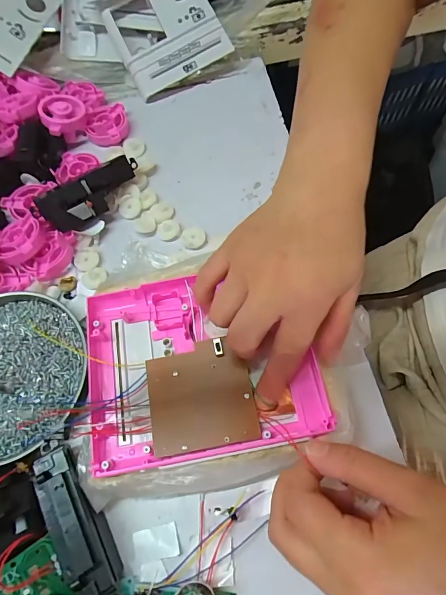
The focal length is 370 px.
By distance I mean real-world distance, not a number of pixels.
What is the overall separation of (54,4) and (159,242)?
0.345m

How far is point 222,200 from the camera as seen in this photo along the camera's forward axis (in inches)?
14.74

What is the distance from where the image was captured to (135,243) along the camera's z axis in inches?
13.72

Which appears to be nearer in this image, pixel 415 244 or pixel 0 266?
pixel 0 266

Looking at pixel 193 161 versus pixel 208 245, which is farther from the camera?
pixel 193 161

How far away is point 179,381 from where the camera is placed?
264mm

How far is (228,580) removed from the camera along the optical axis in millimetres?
248

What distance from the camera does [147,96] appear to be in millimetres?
439

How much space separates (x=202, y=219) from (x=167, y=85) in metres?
0.195

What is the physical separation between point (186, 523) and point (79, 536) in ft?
0.237

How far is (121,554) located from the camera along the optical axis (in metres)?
0.256

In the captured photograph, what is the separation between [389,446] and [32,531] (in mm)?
252

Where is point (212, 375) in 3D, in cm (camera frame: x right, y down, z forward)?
(-0.7, 5.6, 26.4)

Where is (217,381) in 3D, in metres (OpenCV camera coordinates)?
(-0.004, 0.060, 0.262)

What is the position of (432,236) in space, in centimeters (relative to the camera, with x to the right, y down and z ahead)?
(21.7, -6.3, 38.0)

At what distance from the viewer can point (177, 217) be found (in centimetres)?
36.8

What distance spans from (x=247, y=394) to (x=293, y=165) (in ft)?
0.525

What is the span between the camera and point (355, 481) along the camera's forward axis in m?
0.199

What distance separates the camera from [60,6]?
0.447 metres

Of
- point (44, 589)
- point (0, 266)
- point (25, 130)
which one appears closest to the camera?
point (44, 589)

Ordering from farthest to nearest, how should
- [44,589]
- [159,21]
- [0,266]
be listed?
[159,21], [0,266], [44,589]

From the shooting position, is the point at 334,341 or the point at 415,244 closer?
the point at 334,341

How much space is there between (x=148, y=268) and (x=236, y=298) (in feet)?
0.431
